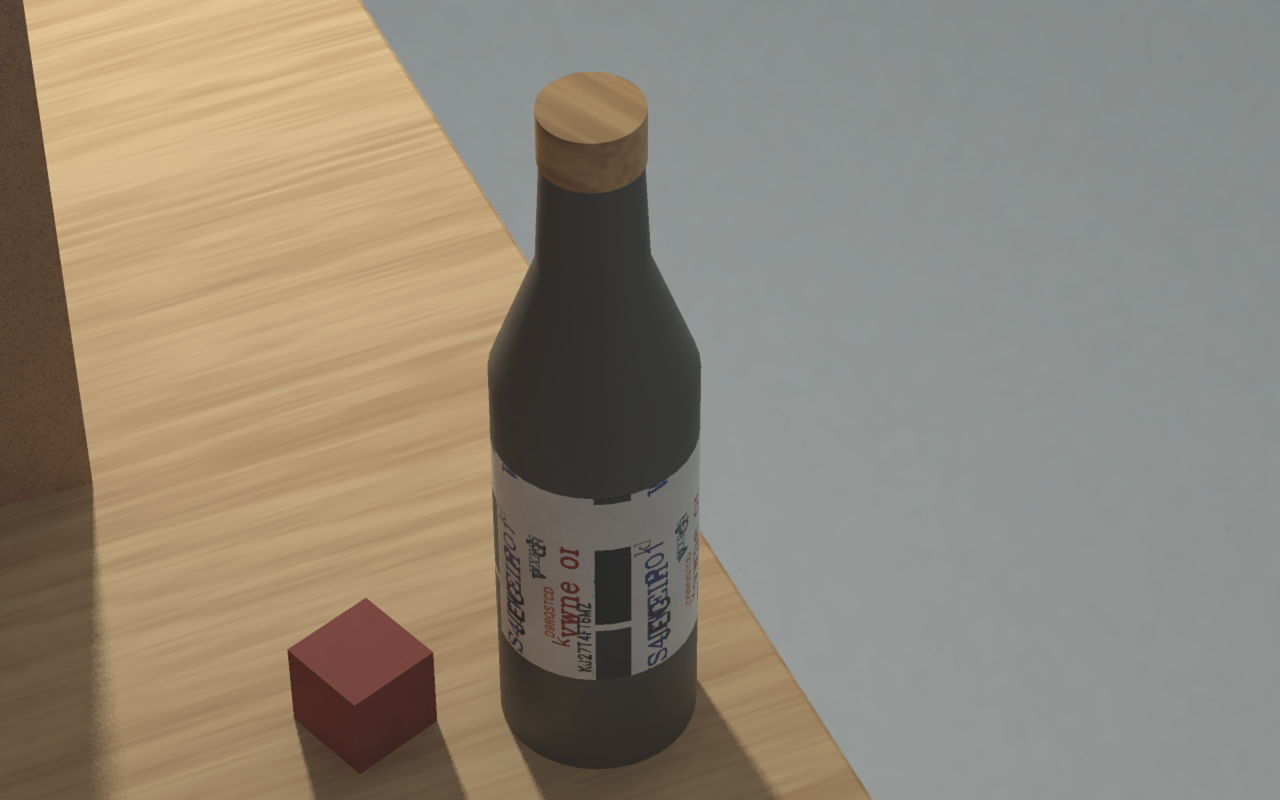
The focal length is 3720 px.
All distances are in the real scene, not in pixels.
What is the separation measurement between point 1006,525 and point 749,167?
339mm

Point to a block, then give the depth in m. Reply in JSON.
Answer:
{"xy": [362, 685], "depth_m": 1.099}

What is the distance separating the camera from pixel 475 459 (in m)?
1.212

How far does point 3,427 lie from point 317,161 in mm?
194

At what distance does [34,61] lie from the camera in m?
1.363

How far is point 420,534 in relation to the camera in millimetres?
1187

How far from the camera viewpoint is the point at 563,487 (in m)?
1.035

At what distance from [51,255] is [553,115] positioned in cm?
22.6

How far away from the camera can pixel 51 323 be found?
1153 mm

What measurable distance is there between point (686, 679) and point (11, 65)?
0.883ft

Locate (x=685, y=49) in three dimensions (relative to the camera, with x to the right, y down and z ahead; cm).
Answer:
(2.9, -22.5, 238.5)

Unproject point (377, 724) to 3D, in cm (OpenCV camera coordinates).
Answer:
(-7.8, 9.7, 110.7)

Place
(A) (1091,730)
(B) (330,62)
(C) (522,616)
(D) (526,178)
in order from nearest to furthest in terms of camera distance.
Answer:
(C) (522,616), (B) (330,62), (A) (1091,730), (D) (526,178)

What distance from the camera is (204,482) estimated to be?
1204 millimetres

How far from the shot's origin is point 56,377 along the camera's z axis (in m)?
1.169

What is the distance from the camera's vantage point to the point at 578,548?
1051 millimetres

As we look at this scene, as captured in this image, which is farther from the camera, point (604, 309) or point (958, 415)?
point (958, 415)

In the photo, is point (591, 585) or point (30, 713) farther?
point (30, 713)
